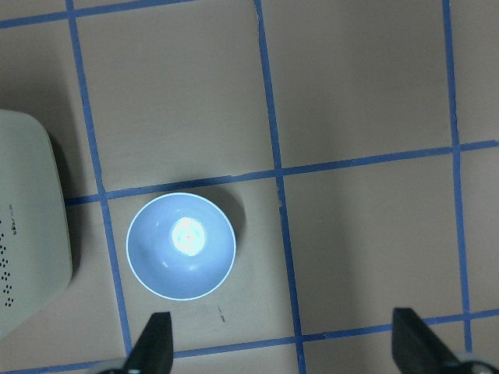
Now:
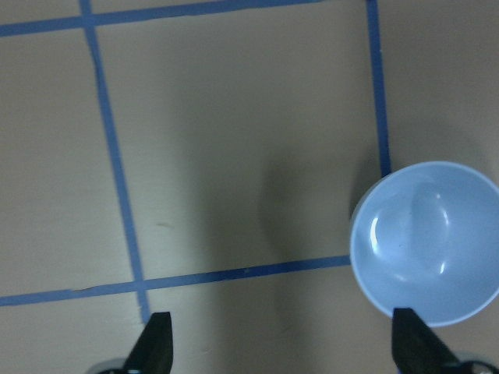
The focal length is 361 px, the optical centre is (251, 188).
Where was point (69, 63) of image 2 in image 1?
[236, 15]
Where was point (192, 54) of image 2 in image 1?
[319, 7]
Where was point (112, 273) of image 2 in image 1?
[260, 163]
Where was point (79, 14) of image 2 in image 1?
out of view
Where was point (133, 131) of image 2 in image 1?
[278, 61]
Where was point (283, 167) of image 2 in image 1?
[381, 86]
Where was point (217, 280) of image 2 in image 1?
[333, 168]
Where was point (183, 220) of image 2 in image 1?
[310, 125]
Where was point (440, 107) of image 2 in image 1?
[490, 41]
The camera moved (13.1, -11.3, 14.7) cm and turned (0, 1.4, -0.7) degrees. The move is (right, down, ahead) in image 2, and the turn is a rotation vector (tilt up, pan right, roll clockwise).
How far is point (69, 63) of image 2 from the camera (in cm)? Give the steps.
In image 1: (236, 15)
Lens distortion: small
With the camera's turn undone = (236, 15) rotated by (0, -1.4, 0.7) degrees = (229, 15)
Parallax in x = 229 - 69 = 160 px
Pixels from centre = 229 - 251 = -22 px
Depth = (focal length * move right - pixels from centre * move ahead) / parallax = (361 * 13.1 - (-22) * 14.7) / 160 = (4729.1 - (-323.4)) / 160 = 5052.5 / 160 = 31.6 cm
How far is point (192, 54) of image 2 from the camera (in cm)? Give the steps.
In image 1: (319, 7)
Lens distortion: small
With the camera's turn undone = (319, 7) rotated by (0, -1.4, 0.7) degrees = (312, 9)
Parallax in x = 312 - 192 = 120 px
Pixels from centre = 312 - 251 = 61 px
Depth = (focal length * move right - pixels from centre * move ahead) / parallax = (361 * 13.1 - 61 * 14.7) / 120 = (4729.1 - 896.7) / 120 = 3832.4 / 120 = 31.9 cm
